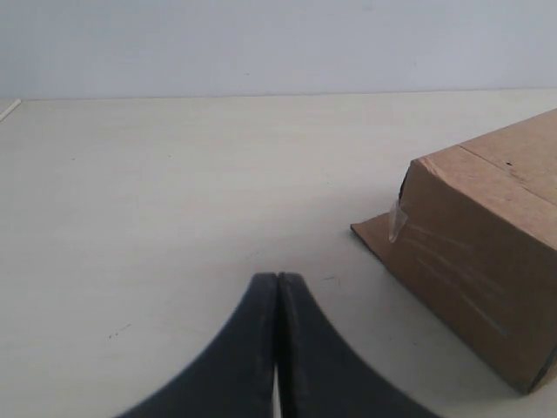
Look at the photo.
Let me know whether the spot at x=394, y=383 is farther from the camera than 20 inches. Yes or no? no
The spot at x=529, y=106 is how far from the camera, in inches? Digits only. 24.9
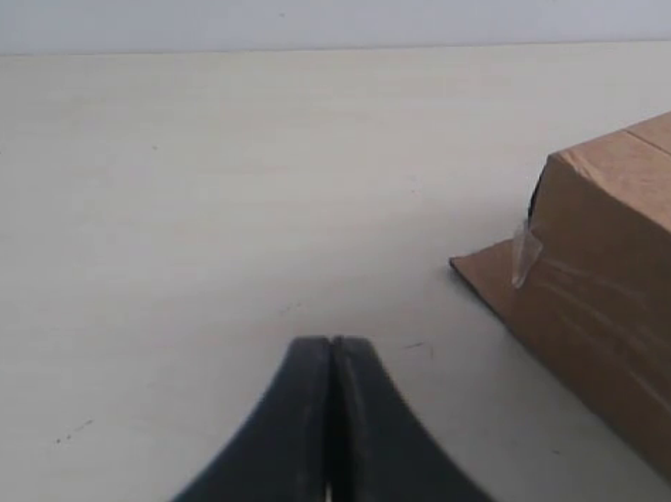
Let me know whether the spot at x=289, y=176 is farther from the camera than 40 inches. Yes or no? no
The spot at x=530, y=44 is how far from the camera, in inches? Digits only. 26.0
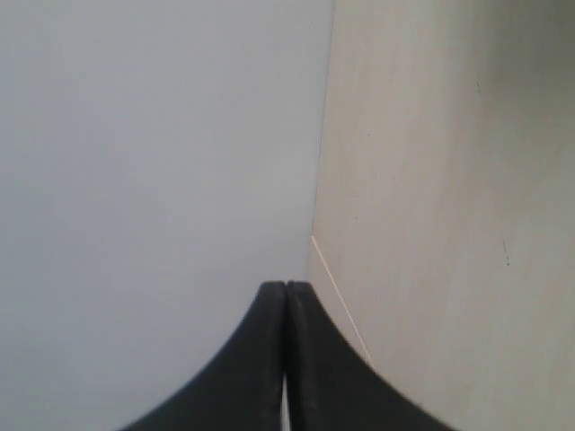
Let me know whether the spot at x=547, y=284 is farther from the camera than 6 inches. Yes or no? yes
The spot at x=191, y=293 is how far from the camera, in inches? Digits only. 29.4
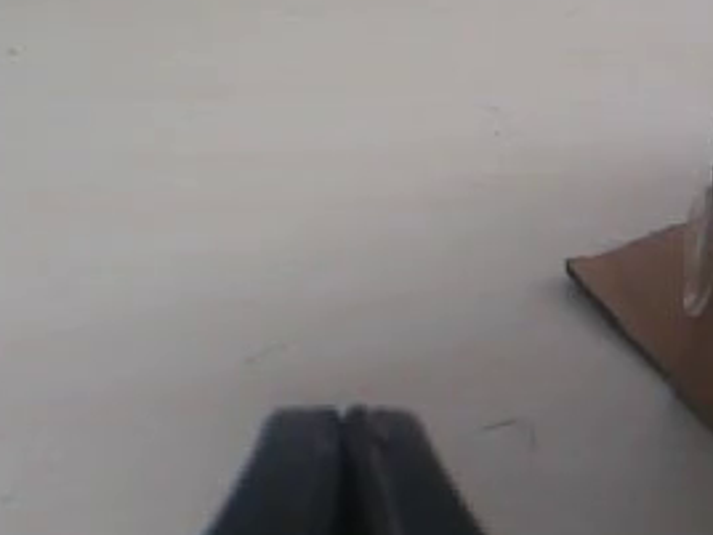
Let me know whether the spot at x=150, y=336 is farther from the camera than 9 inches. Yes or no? yes
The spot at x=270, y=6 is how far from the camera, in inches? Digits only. 21.0
